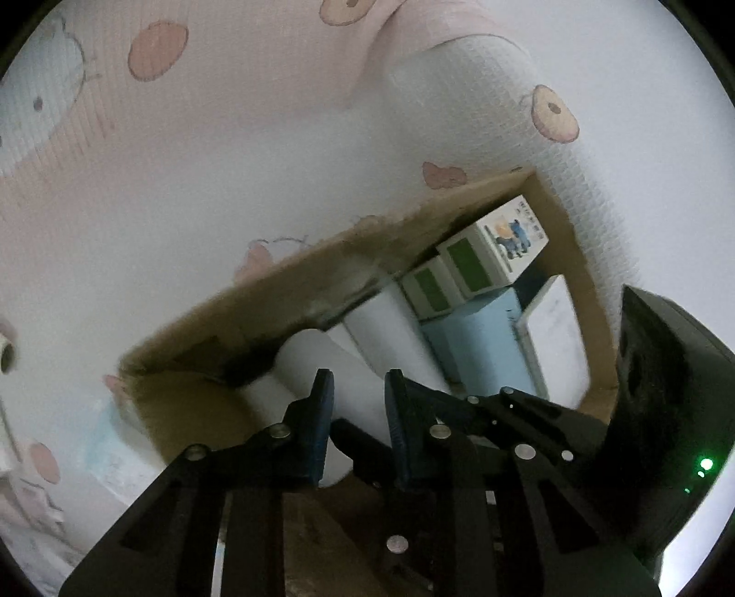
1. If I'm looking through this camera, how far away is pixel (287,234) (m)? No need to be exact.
approximately 0.29 m
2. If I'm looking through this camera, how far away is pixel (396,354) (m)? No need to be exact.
approximately 0.22 m
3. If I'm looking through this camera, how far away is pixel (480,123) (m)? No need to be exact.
approximately 0.21 m
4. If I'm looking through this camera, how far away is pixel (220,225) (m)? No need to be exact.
approximately 0.26 m
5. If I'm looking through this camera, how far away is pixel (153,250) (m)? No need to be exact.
approximately 0.23 m
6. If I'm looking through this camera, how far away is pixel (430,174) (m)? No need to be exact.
approximately 0.30 m
